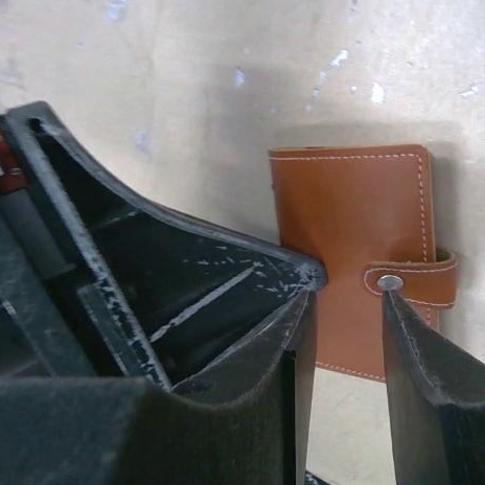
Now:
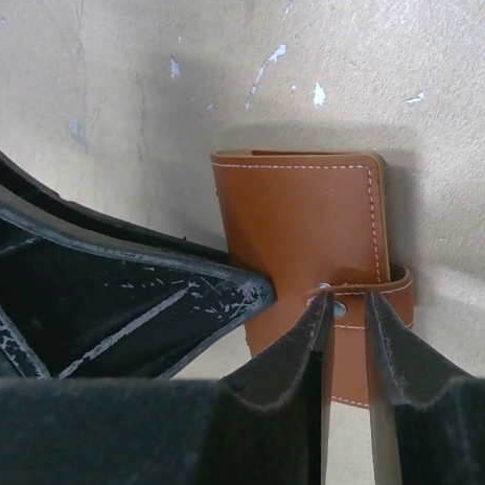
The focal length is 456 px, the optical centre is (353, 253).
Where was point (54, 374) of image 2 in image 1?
[148, 336]
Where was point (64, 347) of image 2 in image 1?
[154, 313]
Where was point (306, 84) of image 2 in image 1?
[366, 84]
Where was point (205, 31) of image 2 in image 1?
[271, 43]
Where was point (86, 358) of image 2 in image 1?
[172, 323]
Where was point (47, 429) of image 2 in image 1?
on the gripper
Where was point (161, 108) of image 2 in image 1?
[225, 115]
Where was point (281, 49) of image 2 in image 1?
[343, 54]
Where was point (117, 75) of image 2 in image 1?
[184, 87]
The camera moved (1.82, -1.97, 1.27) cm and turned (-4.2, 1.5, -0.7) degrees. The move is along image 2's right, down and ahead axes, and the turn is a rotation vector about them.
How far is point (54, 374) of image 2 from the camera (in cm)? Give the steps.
In image 1: (148, 336)
Lens distortion: small
Corrected for the turn = (148, 336) rotated by (4.2, -1.5, 0.7) degrees = (135, 300)
Shift in x = 135 - 54 = 81 px
Pixels from centre = 135 - 353 = -218 px
Depth = (focal length * move right - pixels from centre * move ahead) / shift = (456 * 1.82 - (-218) * 1.27) / 81 = (829.92 - (-276.86)) / 81 = 1106.78 / 81 = 13.7 cm
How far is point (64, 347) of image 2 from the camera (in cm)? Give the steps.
In image 1: (154, 313)
Lens distortion: small
Corrected for the turn = (154, 313) rotated by (4.2, -1.5, 0.7) degrees = (141, 277)
Shift in x = 141 - 64 = 77 px
Pixels from centre = 141 - 353 = -212 px
Depth = (focal length * move right - pixels from centre * move ahead) / shift = (456 * 1.82 - (-212) * 1.27) / 77 = (829.92 - (-269.24)) / 77 = 1099.16 / 77 = 14.3 cm
